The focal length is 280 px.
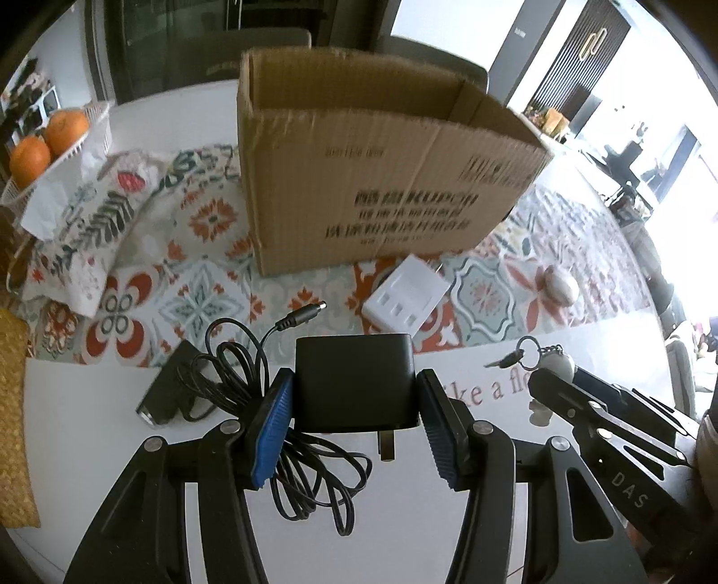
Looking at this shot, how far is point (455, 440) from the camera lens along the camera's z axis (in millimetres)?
71

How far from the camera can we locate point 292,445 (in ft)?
0.360

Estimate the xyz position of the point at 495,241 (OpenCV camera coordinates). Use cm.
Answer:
(17.6, -8.0, 31.1)

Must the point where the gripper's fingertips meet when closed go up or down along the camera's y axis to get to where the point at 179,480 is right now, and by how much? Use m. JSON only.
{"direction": "down", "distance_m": 0.018}

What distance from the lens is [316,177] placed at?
140mm

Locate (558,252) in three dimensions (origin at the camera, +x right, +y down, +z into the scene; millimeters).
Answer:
(319, -83, 343)

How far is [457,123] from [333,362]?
0.299 meters

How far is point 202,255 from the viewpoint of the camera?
22.4 centimetres

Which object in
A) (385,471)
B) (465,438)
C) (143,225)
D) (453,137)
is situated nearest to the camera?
(465,438)

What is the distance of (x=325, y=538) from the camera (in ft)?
0.496

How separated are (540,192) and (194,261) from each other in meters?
0.573

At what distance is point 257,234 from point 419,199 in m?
0.115

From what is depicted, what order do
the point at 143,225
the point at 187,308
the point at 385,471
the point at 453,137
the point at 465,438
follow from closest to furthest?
1. the point at 465,438
2. the point at 453,137
3. the point at 385,471
4. the point at 187,308
5. the point at 143,225

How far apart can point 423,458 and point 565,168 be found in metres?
0.827

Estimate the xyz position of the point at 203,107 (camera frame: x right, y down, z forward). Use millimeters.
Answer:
(-269, -349, 337)

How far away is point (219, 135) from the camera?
30.4 centimetres

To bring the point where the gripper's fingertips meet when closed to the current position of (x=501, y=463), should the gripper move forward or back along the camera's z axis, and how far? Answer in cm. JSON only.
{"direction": "back", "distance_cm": 7.3}

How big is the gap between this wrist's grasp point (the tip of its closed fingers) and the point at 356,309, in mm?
109

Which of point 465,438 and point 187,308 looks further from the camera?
point 187,308

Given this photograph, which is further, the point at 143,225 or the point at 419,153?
the point at 143,225

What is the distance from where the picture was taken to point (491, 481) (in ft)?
0.172

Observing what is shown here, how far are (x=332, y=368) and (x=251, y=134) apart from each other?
111mm

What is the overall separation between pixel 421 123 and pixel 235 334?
19.5 centimetres

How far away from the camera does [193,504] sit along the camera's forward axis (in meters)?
0.140

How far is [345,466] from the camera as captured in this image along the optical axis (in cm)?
17.9

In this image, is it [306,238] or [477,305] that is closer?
[306,238]

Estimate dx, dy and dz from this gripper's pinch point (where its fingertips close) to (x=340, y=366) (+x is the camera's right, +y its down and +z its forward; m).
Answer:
(-0.006, -0.010, -0.019)
